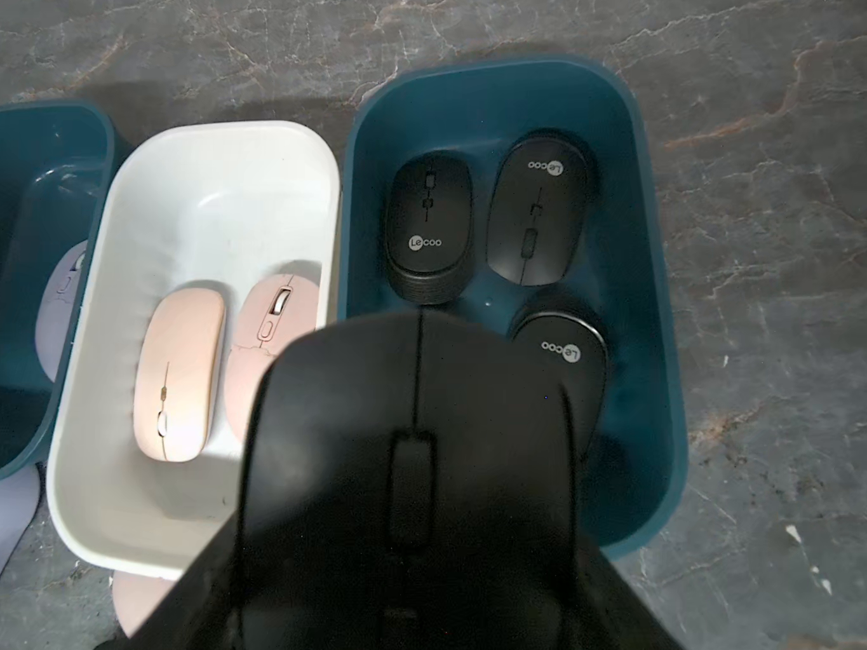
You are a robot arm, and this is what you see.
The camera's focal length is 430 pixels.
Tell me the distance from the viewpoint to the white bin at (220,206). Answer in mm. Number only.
327
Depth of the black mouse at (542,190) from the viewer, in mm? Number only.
260
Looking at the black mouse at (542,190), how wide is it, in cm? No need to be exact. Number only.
6
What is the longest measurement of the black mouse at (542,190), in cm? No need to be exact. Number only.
9
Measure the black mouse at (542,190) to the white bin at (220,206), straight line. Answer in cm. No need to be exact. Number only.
23
